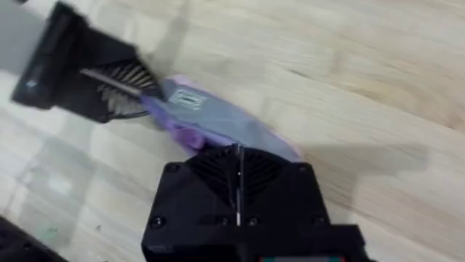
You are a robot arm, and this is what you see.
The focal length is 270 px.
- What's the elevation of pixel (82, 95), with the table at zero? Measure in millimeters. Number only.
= 116
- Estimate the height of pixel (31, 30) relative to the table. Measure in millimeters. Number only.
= 178
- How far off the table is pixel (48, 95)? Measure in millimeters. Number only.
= 149
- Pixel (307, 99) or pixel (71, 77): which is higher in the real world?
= pixel (71, 77)
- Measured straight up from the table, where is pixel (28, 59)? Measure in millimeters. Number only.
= 170
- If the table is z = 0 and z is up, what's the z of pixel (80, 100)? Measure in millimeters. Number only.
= 116
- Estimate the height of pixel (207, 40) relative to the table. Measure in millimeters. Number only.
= 0
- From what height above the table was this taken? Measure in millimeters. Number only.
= 353
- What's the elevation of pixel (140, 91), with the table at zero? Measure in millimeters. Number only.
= 83
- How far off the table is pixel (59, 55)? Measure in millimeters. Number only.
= 156
